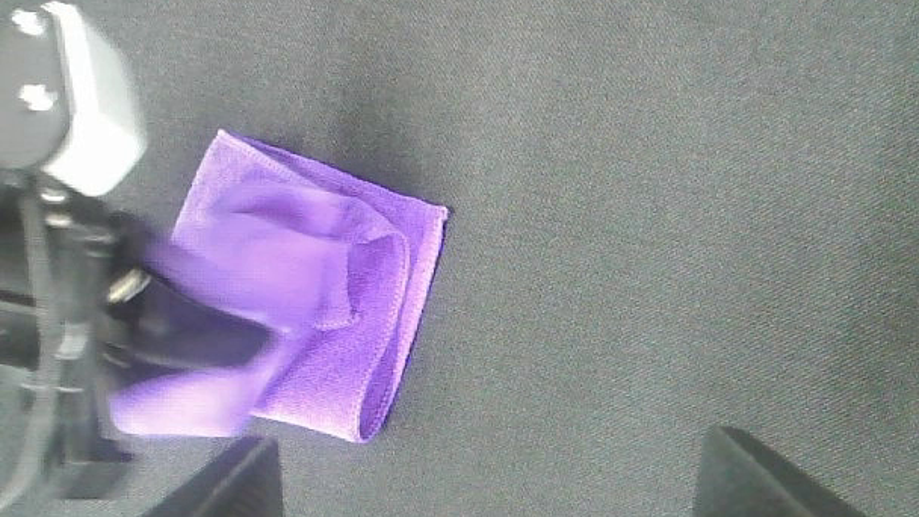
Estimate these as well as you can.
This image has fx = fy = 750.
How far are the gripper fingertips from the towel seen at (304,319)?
0.267 meters in a straight line.
